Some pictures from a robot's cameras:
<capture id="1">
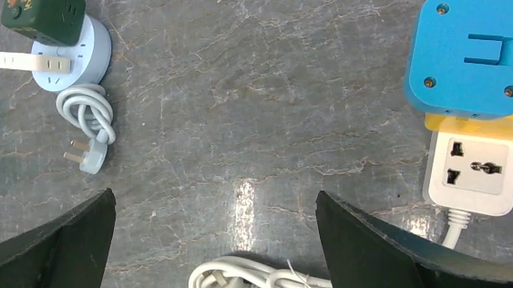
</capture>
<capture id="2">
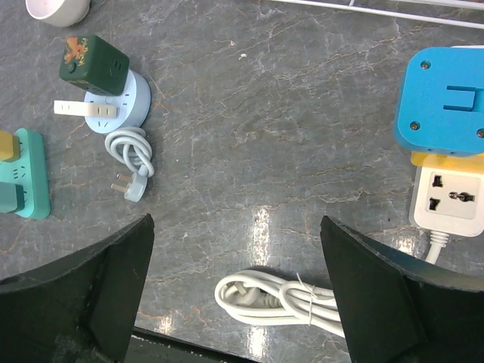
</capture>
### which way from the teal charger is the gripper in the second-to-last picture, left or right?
left

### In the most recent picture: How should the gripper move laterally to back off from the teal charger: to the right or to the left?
left

